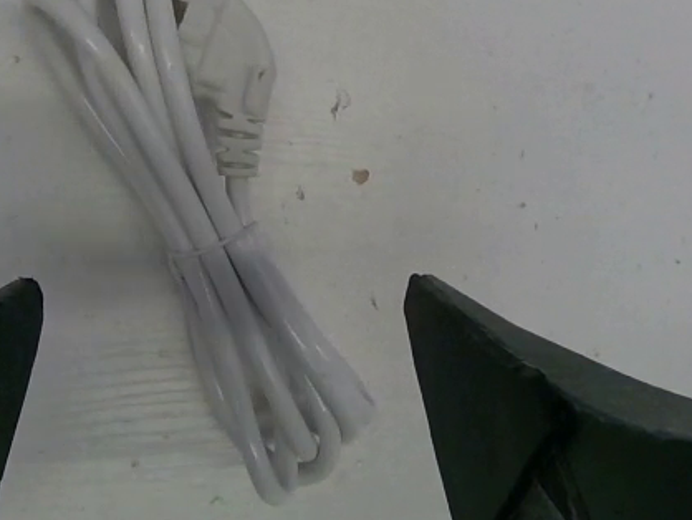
Query: How far does the white plug sit to either side of the jaws (millimeters)? Reply in plain English.
Result: 2 mm left.
Query: Distance of the white plug from the lens (millimeters)? Reply in plain English.
Result: About 191 mm from the camera.
